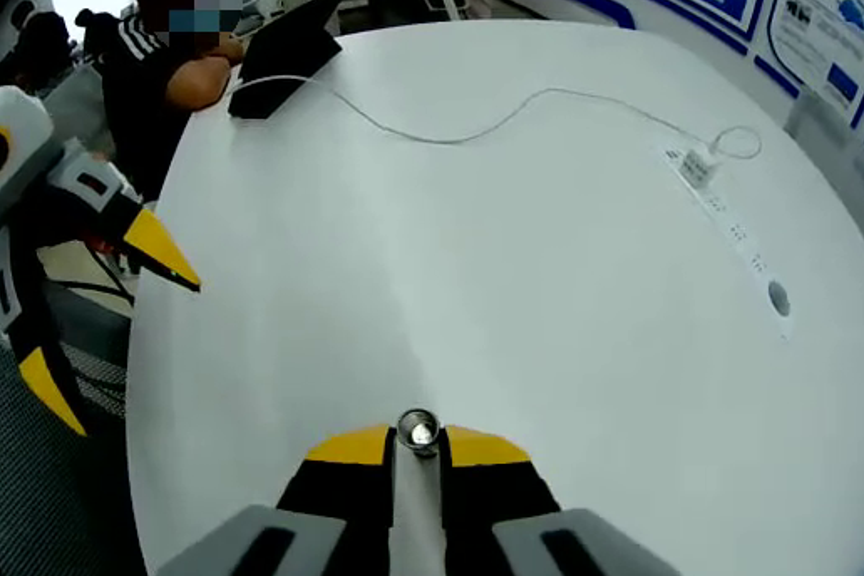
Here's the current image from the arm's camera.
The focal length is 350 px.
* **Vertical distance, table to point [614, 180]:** 0.0 centimetres.
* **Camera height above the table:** 21.1 centimetres.
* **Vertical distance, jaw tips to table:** 7.2 centimetres.
